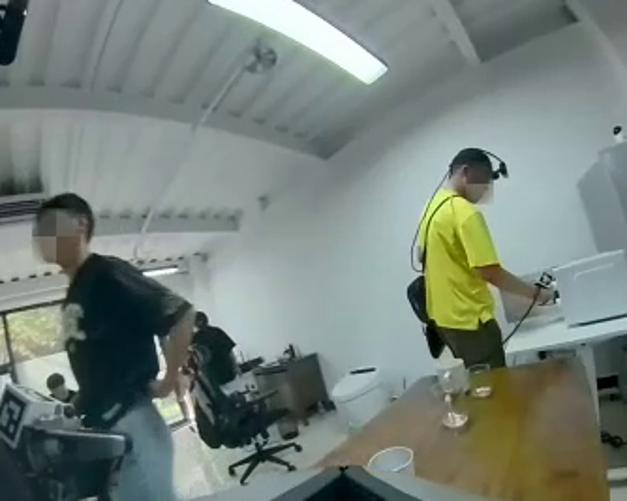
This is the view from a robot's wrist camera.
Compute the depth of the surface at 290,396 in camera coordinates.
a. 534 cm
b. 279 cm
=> b
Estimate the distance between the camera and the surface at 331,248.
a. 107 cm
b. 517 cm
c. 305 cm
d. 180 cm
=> c
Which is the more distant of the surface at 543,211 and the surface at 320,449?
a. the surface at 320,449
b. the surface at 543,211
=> a
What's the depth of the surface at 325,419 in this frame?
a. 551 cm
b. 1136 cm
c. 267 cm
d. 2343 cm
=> c
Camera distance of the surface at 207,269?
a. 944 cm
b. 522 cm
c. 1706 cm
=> b
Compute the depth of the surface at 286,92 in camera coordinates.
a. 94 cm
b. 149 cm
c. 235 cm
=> c
